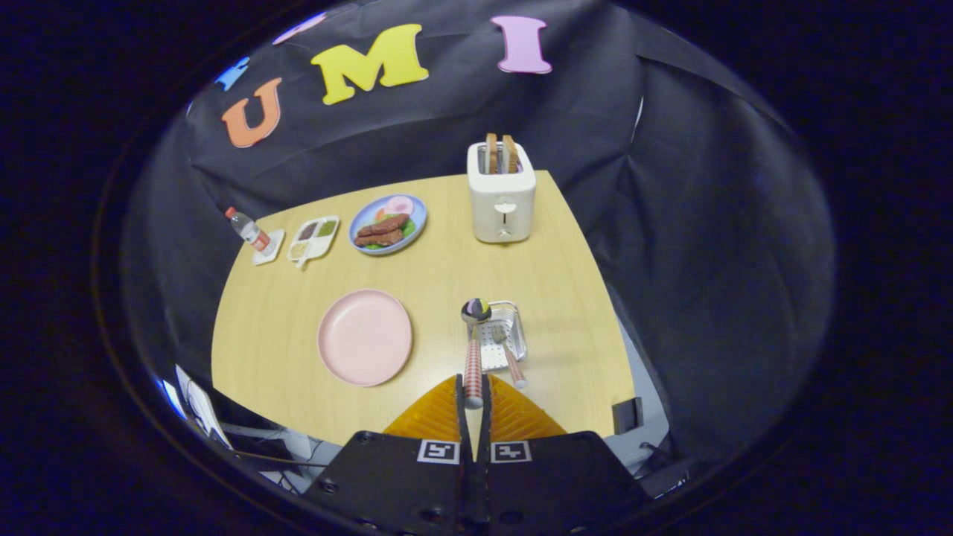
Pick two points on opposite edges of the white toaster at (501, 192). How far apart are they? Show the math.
Real size ≈ 11.0 cm
Opposite edges: (470, 192), (534, 192)
Size in the image = 534 - 470 = 64 px
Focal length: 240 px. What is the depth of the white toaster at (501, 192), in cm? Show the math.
Distance = focal length * real size / size in the image = 240 * 11.0 / 64 = 41.2 cm
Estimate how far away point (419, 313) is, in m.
0.427
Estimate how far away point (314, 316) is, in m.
0.421
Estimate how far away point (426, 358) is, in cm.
37.4
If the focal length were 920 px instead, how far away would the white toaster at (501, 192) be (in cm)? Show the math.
Distance = focal length * real size / size in the image = 920 * 11.0 / 64 = 158.1 cm
